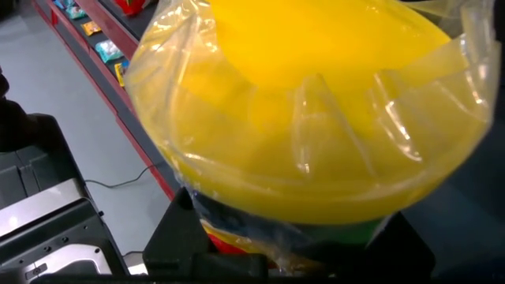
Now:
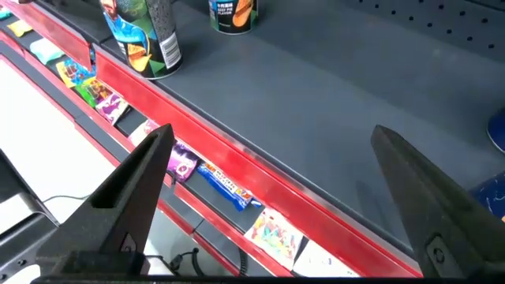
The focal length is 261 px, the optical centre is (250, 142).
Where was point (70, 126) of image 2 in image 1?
[112, 118]
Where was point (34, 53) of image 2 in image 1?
[98, 51]
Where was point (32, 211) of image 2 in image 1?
[80, 195]
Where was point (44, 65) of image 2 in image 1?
[104, 63]
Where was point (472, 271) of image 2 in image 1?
on the gripper
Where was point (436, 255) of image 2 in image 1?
on the gripper
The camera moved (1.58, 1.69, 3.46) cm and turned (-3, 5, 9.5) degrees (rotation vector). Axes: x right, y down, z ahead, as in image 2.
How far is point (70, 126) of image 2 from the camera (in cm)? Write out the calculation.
Same point in image 1: (112, 118)
Lens distortion: small
Corrected for the turn = (112, 118) rotated by (3, -5, -9.5) degrees = (77, 129)
Disparity in x = 77 − 70 = 7 px, too small to triangulate
Depth by eye ≈ 134.7 cm
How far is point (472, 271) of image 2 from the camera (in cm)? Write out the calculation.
Same point in image 1: it moves with the camera, so can't triangulate
Depth by eye ≈ 6.4 cm
